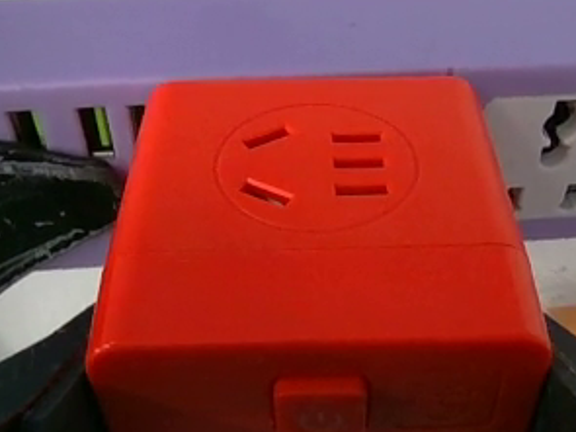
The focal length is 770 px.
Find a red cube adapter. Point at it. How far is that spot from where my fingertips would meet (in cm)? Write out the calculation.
Where the fingertips would meet: at (320, 298), depth ≈ 14.9 cm
Red cube adapter: at (319, 360), depth ≈ 9.4 cm
Forward = object depth − fingertip depth = 9.4 − 14.9 = -5.5 cm
Right of the fingertips ≈ 0.0 cm
Down from the fingertips ≈ 0.1 cm
Distance = √(forward² + right² + down²) = √((-5.5)² + 0.0² + 0.1²) = 5.5 cm
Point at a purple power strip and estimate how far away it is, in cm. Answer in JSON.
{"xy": [59, 75], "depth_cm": 13.6}
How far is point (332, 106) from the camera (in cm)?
12.4
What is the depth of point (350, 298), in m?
0.097
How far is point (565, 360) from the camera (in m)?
0.101
